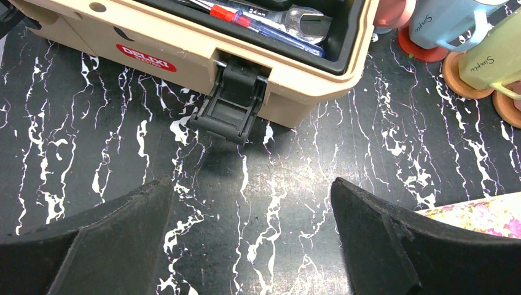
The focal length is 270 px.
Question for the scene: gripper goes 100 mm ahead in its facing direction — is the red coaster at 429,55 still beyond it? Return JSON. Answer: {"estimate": true}
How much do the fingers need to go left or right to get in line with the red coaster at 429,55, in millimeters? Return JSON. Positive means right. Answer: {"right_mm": 286}
